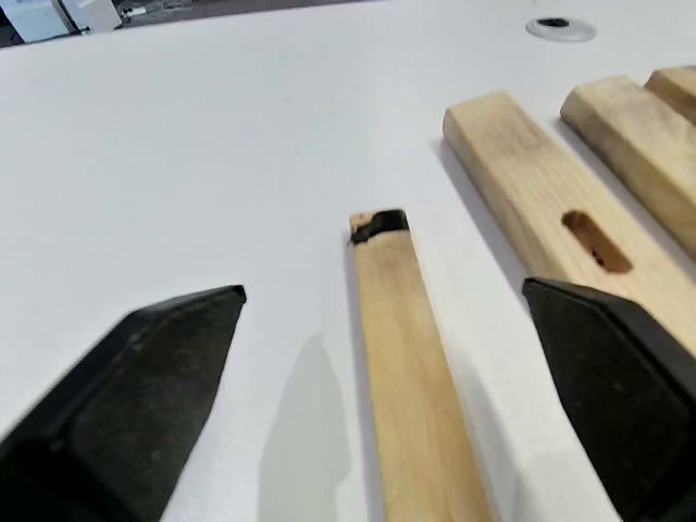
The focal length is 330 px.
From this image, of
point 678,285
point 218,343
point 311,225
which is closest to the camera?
point 218,343

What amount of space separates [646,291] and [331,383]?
0.395 ft

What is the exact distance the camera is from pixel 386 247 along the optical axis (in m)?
0.140

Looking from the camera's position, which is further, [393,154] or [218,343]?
[393,154]

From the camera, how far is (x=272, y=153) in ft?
0.691

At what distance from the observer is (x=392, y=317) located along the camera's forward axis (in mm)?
120

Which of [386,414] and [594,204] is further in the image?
[594,204]

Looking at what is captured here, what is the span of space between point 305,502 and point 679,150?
0.753ft

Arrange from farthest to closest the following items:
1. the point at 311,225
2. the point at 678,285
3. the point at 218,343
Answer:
1. the point at 311,225
2. the point at 678,285
3. the point at 218,343

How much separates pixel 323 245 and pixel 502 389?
0.332 ft

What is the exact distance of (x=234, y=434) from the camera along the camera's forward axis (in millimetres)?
112

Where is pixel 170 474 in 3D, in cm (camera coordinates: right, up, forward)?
(-3.8, -3.9, 6.6)

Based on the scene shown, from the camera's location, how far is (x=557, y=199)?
0.484 feet

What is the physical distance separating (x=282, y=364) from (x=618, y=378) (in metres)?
0.103

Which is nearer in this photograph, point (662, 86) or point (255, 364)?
point (255, 364)

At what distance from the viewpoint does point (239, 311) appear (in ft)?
0.310

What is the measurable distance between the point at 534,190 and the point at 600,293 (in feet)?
0.310

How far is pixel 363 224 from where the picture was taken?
14.9cm

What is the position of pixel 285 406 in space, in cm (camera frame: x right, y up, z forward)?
(-2.7, -4.6, 11.8)

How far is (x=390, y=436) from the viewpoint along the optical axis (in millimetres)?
98

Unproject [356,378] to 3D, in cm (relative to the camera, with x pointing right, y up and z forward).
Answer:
(-0.1, -3.8, 12.3)

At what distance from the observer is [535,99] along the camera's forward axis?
0.236 meters

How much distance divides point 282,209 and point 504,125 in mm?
131
